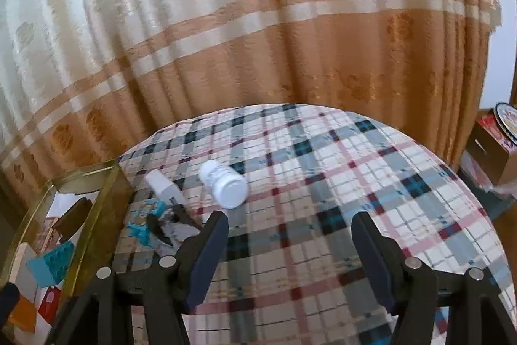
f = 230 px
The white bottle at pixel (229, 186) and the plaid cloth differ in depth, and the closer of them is the plaid cloth.
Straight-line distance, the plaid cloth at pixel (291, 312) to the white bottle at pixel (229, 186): 0.121m.
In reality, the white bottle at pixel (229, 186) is 0.029m wide.
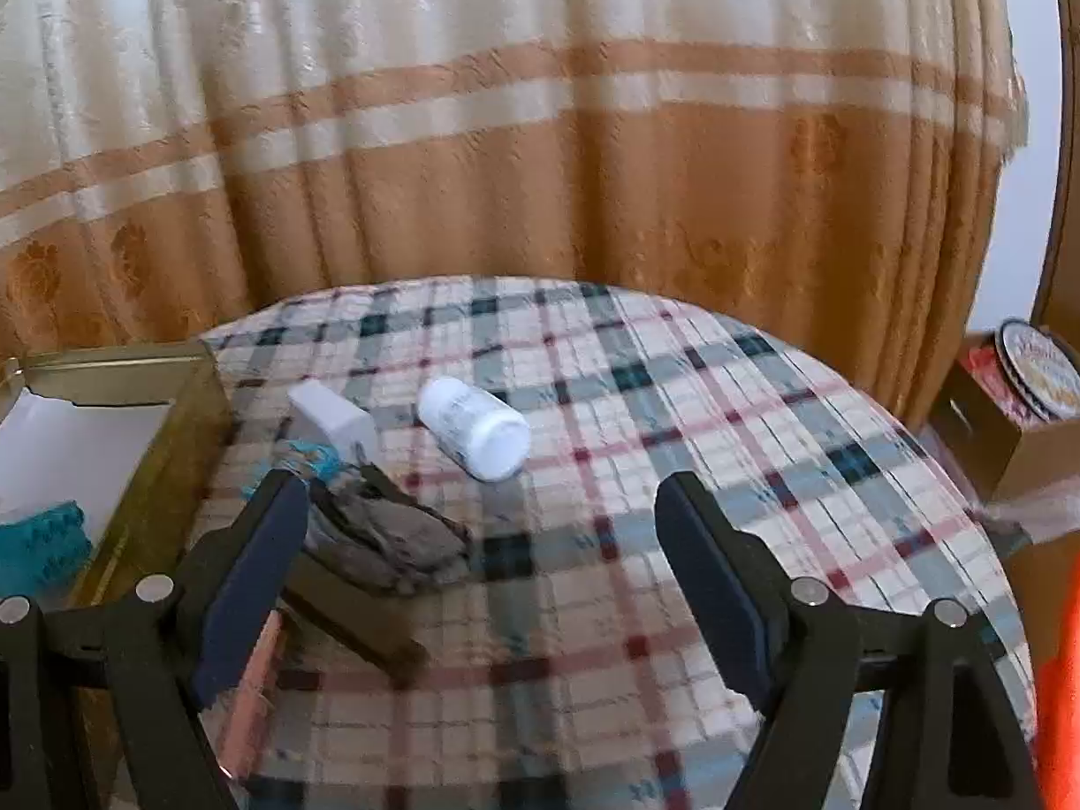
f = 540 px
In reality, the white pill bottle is 0.033m wide.
